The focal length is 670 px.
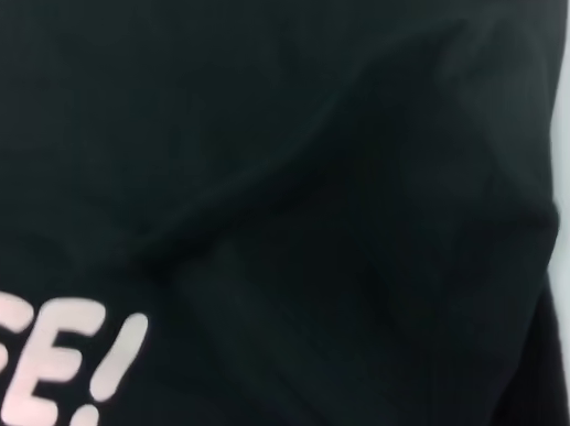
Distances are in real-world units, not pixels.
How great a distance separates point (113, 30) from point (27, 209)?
0.330 ft

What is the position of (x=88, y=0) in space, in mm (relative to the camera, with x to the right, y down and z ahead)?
(-100, -109, 343)

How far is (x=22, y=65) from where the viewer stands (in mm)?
347

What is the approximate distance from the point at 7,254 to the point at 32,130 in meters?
0.066

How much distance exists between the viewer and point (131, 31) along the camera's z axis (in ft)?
1.117

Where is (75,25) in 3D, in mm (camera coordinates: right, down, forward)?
(-107, -96, 343)

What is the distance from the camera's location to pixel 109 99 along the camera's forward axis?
0.338 m

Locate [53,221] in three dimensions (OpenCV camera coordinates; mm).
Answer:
(-113, 4, 326)

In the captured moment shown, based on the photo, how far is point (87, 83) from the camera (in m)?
0.341

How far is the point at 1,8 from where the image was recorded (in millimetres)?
353

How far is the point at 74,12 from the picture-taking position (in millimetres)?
344

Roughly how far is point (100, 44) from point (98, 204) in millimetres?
84

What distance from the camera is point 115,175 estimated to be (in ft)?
1.072

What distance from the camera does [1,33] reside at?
352mm

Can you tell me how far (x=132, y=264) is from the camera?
30.5 centimetres
